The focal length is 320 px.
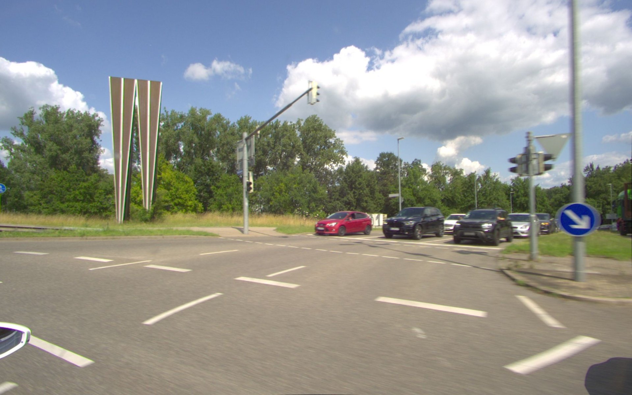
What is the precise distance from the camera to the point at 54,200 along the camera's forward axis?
56.6 m

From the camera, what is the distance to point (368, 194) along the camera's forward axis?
2599 inches

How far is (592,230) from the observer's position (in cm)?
580

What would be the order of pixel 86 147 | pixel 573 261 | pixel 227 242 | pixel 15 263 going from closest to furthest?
1. pixel 15 263
2. pixel 573 261
3. pixel 227 242
4. pixel 86 147

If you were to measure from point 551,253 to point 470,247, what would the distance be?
9.88 ft

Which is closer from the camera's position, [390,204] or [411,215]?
[411,215]

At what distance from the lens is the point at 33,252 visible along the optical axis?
33.5 feet

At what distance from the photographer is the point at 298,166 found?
67648 millimetres

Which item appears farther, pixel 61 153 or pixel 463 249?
pixel 61 153

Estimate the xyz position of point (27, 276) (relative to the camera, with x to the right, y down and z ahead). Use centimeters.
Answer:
(-608, 149, 680)

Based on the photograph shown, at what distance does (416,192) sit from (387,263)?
200 ft

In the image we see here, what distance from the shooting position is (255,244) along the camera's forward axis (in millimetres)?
13058

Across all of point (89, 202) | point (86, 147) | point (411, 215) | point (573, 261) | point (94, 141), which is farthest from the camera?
point (94, 141)

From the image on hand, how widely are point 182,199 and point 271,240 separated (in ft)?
156

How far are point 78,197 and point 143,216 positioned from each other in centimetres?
3845

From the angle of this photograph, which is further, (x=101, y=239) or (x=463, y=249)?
(x=101, y=239)

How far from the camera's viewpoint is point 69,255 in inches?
381

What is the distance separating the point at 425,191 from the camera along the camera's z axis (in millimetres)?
69268

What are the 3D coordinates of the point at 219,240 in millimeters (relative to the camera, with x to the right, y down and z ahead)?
(-4341, 1572, 14466)

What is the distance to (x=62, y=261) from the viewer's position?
28.2 ft

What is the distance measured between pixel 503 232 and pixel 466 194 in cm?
6106

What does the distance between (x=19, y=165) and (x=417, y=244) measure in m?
76.9

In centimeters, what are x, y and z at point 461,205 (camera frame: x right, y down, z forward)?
(3357, 51, 7457)
